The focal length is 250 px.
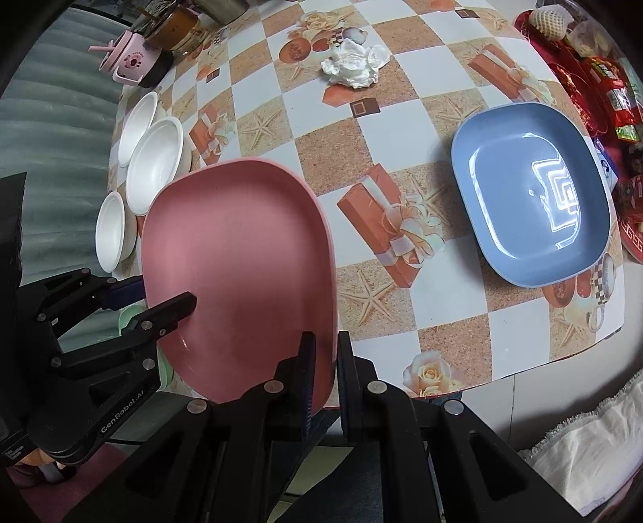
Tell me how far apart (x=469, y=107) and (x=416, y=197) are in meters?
0.142

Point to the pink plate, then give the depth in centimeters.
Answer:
(241, 258), 14.7 centimeters

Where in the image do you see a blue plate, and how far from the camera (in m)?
(531, 193), 0.175 m

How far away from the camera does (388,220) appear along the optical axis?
0.236m

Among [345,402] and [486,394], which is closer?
[345,402]

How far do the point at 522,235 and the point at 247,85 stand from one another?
1.435 ft

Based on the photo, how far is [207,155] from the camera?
12.71 inches

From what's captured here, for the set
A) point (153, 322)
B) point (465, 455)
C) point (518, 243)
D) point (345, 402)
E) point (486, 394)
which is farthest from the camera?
point (486, 394)

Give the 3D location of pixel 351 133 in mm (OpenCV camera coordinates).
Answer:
(31, -154, 252)

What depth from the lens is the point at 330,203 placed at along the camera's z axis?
0.256 m

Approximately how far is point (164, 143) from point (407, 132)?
15.67 inches

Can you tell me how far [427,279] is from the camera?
22.0 cm

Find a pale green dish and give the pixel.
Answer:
(126, 314)

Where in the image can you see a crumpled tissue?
(356, 64)

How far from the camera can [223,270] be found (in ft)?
0.497

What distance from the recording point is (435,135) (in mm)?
220

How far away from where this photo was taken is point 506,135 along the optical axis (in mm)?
177

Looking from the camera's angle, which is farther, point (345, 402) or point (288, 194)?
point (288, 194)

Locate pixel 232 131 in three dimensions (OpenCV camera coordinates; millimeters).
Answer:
(-137, -204, 311)

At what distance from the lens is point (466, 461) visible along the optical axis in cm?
4.1

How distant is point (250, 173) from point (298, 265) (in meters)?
0.059
